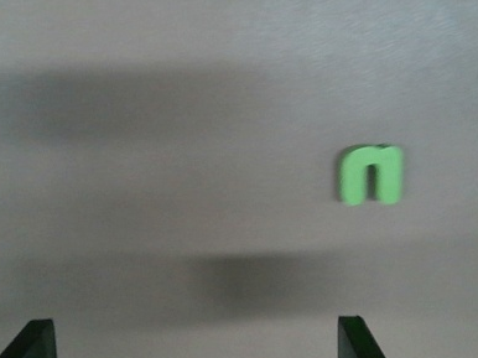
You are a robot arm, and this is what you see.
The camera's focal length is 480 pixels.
Operator: how much to nudge the hand left or right for the small green letter at (384, 157)
1: 73 millimeters to the right 2: 73 millimeters to the left
Robot: 1: 73 millimeters to the right
Operator: I'm the arm. In my wrist camera, how far is the small green letter at (384, 157) above or below where I'm pointing?
1: 53 millimeters up 2: 53 millimeters down
Robot: 1: 53 millimeters up
Operator: Ignoring left-right and up-down, how far ahead of the fingers along the gripper's pointing direction is the small green letter at (384, 157)?
1: 34 millimeters 2: 8 millimeters 3: 21 millimeters 4: 13 millimeters
Robot: 1: 34 millimeters
